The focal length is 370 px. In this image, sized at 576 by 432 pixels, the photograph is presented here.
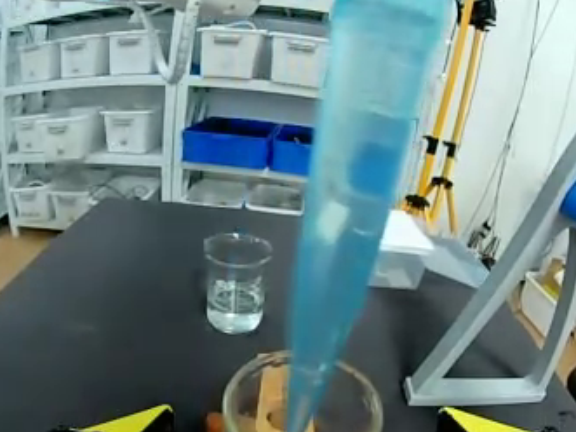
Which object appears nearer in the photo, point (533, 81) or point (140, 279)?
point (140, 279)

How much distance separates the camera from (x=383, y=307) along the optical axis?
42.2 cm

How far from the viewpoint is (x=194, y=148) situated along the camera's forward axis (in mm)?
1701

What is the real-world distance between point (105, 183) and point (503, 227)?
8.769ft

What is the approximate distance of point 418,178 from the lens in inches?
69.71

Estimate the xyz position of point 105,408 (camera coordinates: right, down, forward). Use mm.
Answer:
(-152, 147, 240)

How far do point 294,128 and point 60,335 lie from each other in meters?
1.989

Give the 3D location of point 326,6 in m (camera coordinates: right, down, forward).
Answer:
(0.154, -0.964, 1.470)

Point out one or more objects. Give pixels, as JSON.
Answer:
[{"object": "beaker", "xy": [237, 281]}]

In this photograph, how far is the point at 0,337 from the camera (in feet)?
0.925

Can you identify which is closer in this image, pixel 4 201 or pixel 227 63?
pixel 227 63

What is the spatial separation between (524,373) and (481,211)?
7.503 feet

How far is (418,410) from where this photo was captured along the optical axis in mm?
278

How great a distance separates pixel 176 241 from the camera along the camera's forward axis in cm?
51.6

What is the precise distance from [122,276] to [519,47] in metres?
2.574

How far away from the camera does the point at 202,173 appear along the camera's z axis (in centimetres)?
215.5

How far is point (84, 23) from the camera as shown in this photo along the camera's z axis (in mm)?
1890

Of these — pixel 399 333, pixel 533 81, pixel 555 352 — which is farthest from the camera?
pixel 533 81
